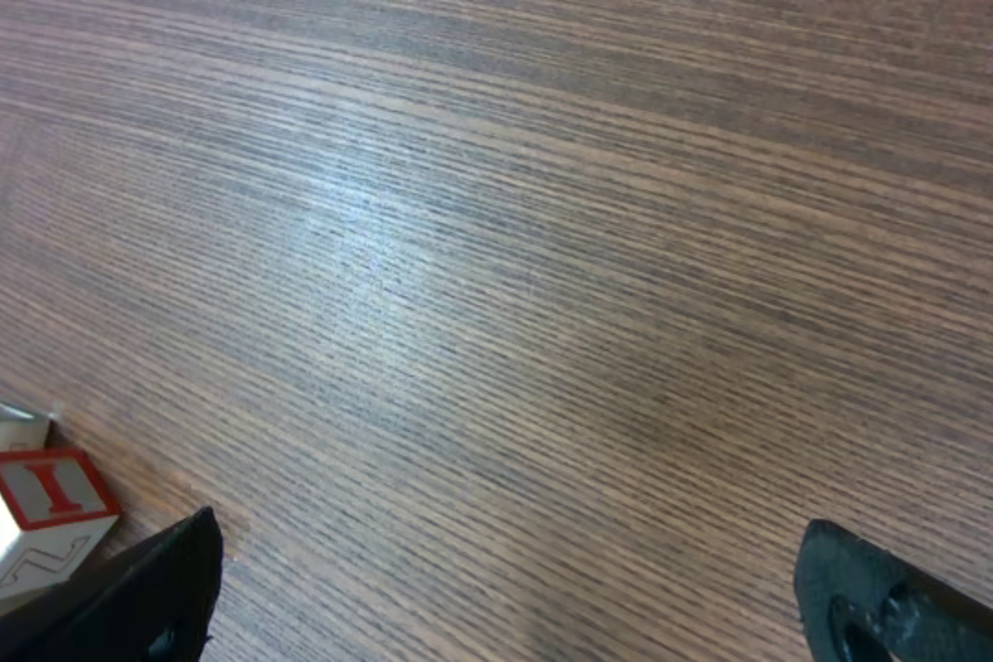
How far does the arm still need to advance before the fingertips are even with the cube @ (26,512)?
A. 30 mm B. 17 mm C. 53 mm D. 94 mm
C
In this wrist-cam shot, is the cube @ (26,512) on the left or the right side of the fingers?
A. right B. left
B
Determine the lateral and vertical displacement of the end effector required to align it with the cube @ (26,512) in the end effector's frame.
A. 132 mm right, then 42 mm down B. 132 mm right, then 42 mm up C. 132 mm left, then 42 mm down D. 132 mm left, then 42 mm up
C
